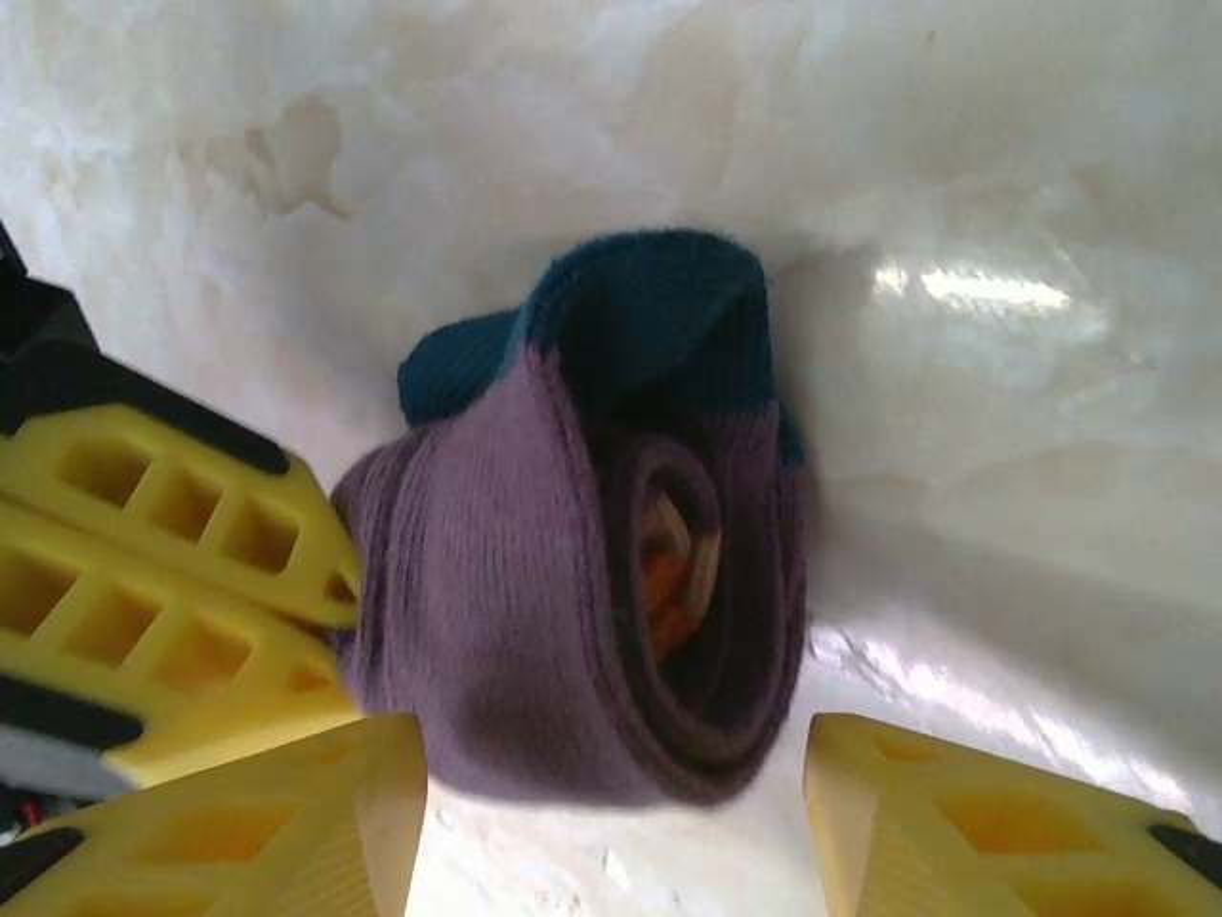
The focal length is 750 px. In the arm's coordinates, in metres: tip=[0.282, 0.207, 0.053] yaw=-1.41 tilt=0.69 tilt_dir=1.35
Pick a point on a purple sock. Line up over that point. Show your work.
Purple sock: pixel (573, 574)
Spot straight below the gripper: (616, 750)
Error right in the image ≈ -0.002 m
Error up in the image ≈ 0.025 m
Image right, in the arm's axes = (cos(yaw), sin(yaw)) = (cos(-1.41), sin(-1.41)) = (0.160, -0.987)
Image up, in the arm's axes = (-sin(yaw), cos(yaw)) = (0.987, 0.160)
Move = error right × image right + error up × image up = -0.002 × (0.160, -0.987) + 0.025 × (0.987, 0.160) = (0.024, 0.006) m
New position = tip + move = (0.282, 0.207) + (0.024, 0.006) = (0.306, 0.213) m
Distance to move = √(0.024² + 0.006²) = 0.025 m
Lined up before moving (within 0.02 m)? 0.025 ≥ 0.02, so no
